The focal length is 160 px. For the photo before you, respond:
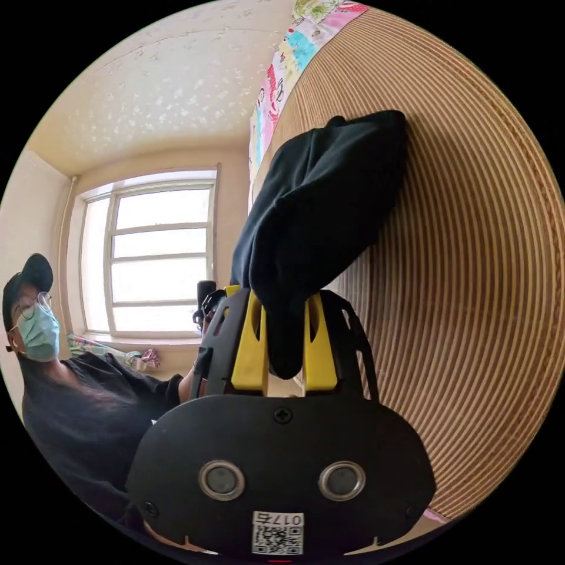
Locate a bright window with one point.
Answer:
(150, 258)

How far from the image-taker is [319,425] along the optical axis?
4.1cm

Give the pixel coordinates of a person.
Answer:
[76,388]

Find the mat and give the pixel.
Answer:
[471,265]

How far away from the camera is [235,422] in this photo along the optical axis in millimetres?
41

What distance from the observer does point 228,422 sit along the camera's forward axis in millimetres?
41

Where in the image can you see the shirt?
(323, 200)
